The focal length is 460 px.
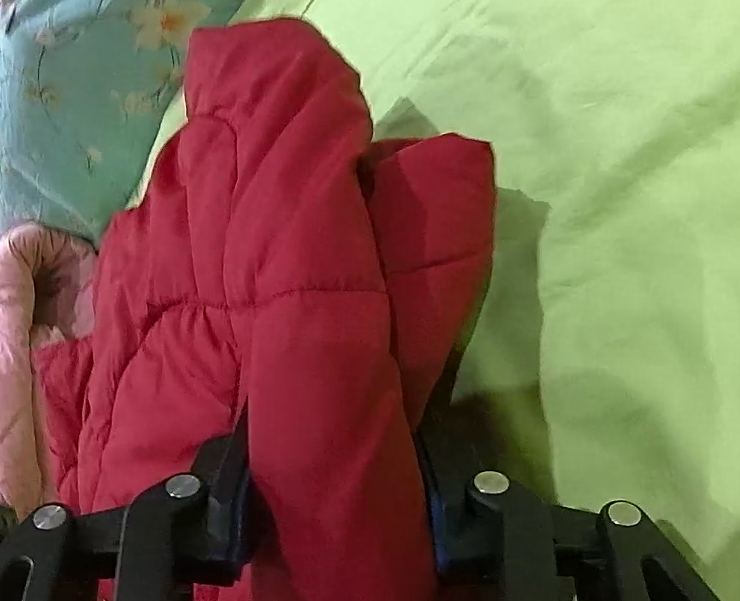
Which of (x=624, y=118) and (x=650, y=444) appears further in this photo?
(x=624, y=118)

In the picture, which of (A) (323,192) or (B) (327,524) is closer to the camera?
(B) (327,524)

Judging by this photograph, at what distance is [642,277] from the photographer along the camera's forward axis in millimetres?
119

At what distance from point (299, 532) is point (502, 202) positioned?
0.139 metres

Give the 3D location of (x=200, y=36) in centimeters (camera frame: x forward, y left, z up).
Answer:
(15.8, 6.9, 10.9)

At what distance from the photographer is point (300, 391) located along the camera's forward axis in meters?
0.090

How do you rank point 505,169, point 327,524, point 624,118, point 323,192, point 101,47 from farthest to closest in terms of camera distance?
point 101,47 → point 505,169 → point 624,118 → point 323,192 → point 327,524

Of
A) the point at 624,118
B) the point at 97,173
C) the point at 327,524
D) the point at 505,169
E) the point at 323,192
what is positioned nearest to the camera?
the point at 327,524

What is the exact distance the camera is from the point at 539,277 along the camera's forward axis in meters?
0.148

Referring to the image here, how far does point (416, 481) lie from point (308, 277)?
0.164ft

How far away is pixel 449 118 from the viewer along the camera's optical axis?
0.212m

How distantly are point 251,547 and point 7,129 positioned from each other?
806 mm

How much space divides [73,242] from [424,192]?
3.128 ft

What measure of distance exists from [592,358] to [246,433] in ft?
0.323

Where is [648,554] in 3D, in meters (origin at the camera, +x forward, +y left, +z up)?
(0.059, -0.049, -0.044)

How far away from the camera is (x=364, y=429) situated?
88mm

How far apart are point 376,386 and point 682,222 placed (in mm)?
101

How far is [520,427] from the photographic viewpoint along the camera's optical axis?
136 mm

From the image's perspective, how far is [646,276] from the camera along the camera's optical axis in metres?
0.118

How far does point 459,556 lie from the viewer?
7.0 centimetres

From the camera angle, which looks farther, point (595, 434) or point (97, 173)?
point (97, 173)

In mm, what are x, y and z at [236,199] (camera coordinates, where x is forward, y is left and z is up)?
(125, 38, 29)

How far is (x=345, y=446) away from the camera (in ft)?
0.280
